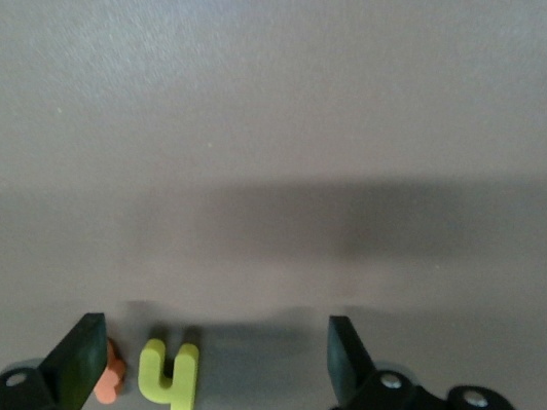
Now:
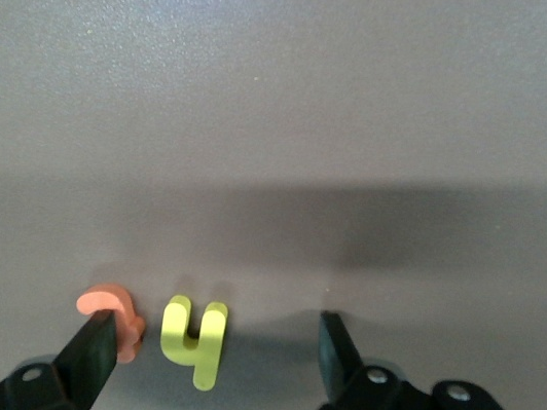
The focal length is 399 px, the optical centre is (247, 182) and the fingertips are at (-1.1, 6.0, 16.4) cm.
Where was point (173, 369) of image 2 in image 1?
[152, 407]
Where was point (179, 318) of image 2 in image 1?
[154, 362]
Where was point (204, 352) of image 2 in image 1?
[178, 391]
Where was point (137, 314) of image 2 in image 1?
[117, 356]
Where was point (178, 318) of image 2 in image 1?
[153, 362]
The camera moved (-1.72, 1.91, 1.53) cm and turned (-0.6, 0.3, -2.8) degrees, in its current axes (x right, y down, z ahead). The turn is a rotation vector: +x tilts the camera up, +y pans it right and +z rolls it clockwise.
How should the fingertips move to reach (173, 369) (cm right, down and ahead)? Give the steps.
Match in image 1: (152, 407)
Lens distortion: small
With the camera's turn undone = (152, 407) rotated by (0.6, -0.3, 2.8) degrees = (140, 397)
Disparity in x = 140 − 173 = -33 px
Pixels from centre = 140 − 247 = -107 px
Depth = (focal length × move right − pixels from centre × move ahead) ÷ disparity = (399 × (-1.72) − (-107) × 1.53) ÷ (-33) = (-686.28 − (-163.71)) ÷ (-33) = -522.57 ÷ (-33) = 15.8 cm
Right of the camera = (x − centre x) × depth ÷ focal length = (173 − 247) × 15.8 ÷ 399 = -2.9 cm
Down from the camera = (y − centre y) × depth ÷ focal length = (369 − 182) × 15.8 ÷ 399 = 7.4 cm
Offset = (right, down, depth) − fingertips = (-2.9, 7.4, 15.8) − (-1.1, 6.0, 16.4) = (-1.8, 1.4, -0.6) cm
Between the fingers? maybe
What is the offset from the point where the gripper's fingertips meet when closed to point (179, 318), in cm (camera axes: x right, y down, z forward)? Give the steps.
Match in image 1: (154, 362)
Lens distortion: small
With the camera's turn undone = (154, 362) rotated by (0.6, -0.3, 2.8) degrees = (144, 352)
Disparity in x = 144 − 179 = -35 px
Pixels from centre = 144 − 247 = -103 px
Depth = (focal length × move right − pixels from centre × move ahead) ÷ disparity = (399 × (-1.72) − (-103) × 1.53) ÷ (-35) = (-686.28 − (-157.59)) ÷ (-35) = -528.69 ÷ (-35) = 15.1 cm
Right of the camera = (x − centre x) × depth ÷ focal length = (179 − 247) × 15.1 ÷ 399 = -2.6 cm
Down from the camera = (y − centre y) × depth ÷ focal length = (318 − 182) × 15.1 ÷ 399 = 5.1 cm
Offset = (right, down, depth) − fingertips = (-2.6, 5.1, 15.1) − (-1.1, 6.0, 16.4) = (-1.5, -0.9, -1.3) cm
Between the fingers? yes
